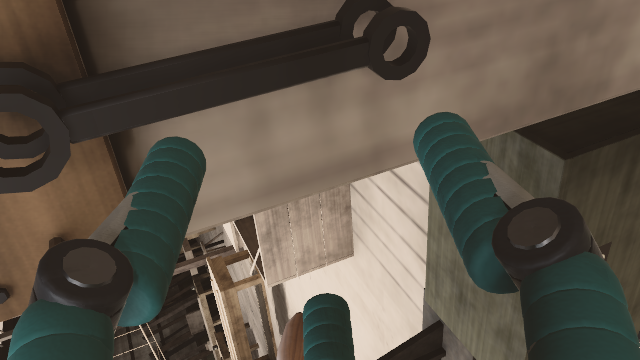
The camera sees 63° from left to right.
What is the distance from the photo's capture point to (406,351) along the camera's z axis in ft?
9.346

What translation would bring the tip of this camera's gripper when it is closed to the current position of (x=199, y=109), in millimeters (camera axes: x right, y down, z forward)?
(-49, -42, 88)

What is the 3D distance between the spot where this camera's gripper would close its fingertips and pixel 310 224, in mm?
3646

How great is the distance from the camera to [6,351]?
1506.2cm

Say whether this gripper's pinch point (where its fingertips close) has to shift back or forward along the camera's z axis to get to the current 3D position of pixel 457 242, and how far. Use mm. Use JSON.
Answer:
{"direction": "back", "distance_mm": 35}

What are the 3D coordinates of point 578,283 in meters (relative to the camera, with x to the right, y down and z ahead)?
(0.035, 0.014, 0.071)

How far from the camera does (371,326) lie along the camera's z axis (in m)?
4.218

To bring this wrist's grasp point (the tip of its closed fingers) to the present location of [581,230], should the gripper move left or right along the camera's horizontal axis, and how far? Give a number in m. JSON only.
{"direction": "right", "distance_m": 0.038}

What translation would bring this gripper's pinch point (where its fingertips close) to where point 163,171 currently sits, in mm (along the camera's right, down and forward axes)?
(-32, -15, -19)

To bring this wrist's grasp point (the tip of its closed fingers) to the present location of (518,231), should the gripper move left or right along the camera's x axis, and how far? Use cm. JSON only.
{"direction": "right", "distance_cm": 3.1}

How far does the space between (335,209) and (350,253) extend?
470mm

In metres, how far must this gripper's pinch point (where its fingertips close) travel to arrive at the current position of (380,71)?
0.133

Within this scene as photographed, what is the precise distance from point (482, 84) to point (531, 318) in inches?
12.40

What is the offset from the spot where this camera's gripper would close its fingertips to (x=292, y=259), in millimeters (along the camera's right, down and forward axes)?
(-200, 568, 3723)

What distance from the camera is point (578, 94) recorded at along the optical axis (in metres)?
0.411

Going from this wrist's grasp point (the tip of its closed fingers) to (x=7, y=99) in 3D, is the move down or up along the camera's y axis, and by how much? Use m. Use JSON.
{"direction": "up", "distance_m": 0.041}

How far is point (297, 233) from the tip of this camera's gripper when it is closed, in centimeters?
364.5

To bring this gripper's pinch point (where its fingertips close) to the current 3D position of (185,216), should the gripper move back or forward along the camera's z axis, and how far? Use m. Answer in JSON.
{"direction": "back", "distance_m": 0.023}

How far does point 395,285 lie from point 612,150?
2520 mm

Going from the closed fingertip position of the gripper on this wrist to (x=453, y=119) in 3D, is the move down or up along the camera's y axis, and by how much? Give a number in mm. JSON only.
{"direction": "up", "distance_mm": 27}
